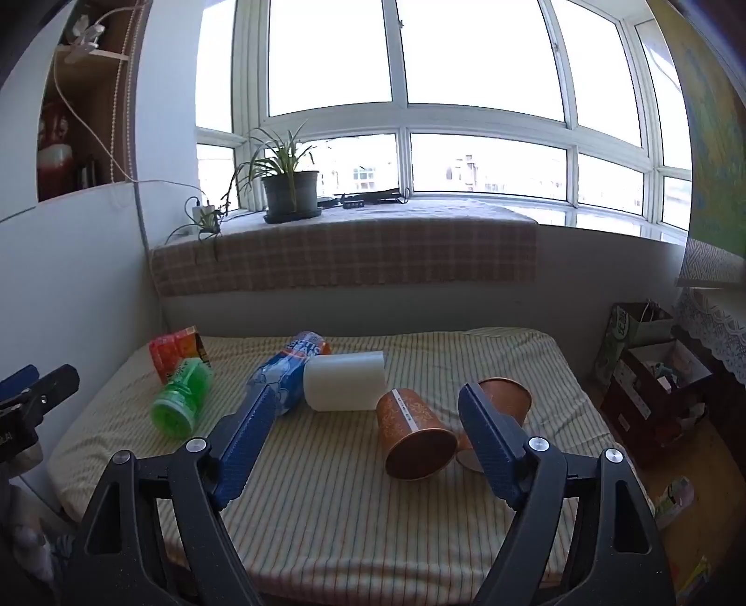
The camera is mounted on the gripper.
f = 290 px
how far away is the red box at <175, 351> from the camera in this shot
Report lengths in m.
The depth is 0.369 m.
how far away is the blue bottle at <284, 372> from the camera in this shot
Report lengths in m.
The depth is 0.330 m.
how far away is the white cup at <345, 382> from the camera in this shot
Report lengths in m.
The depth is 0.311 m.
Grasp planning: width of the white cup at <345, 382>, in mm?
Approximately 95 mm.
